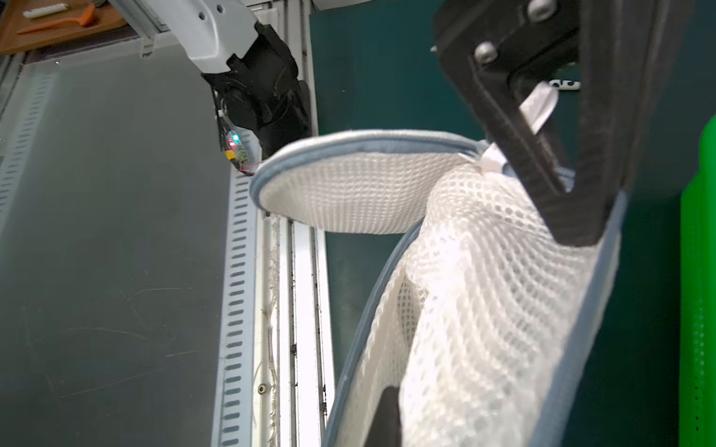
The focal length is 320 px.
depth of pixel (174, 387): 38.3 centimeters.
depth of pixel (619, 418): 27.0 centimeters.
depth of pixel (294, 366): 36.8 centimeters.
